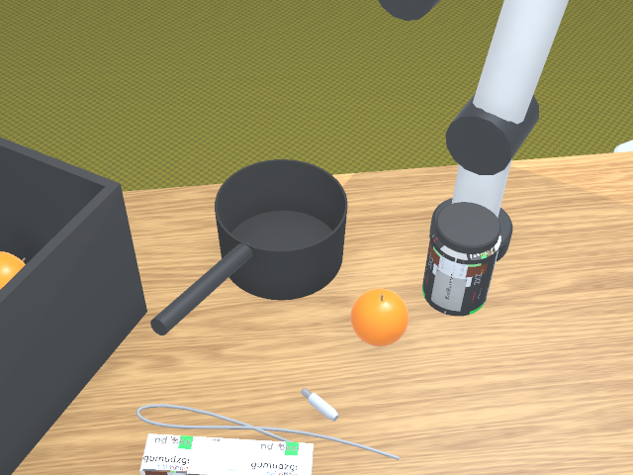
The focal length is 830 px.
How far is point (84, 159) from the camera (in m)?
2.53
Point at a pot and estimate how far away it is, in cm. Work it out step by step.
Position in the image: (271, 221)
Edge pixels: (226, 179), (258, 296)
Size in pixels = √((258 − 226)² + (296 − 179)²) = 121 px
Real size ≈ 16.1 cm
Distance = focal length × real size / size in pixels = 830 × 16.1 / 121 = 110.4 cm
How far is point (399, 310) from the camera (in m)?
0.98
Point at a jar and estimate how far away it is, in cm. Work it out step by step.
Position in the image: (461, 258)
Edge pixels: (452, 314), (471, 203)
Size in pixels = √((471 − 452)² + (314 − 203)²) = 113 px
Real size ≈ 14.4 cm
Distance = focal length × real size / size in pixels = 830 × 14.4 / 113 = 105.8 cm
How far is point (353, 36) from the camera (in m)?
3.03
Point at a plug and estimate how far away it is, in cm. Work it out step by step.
Position in the image: (320, 405)
Edge pixels: (302, 390), (336, 418)
Size in pixels = √((336 − 302)² + (418 − 390)²) = 44 px
Real size ≈ 5.3 cm
Distance = focal length × real size / size in pixels = 830 × 5.3 / 44 = 100.0 cm
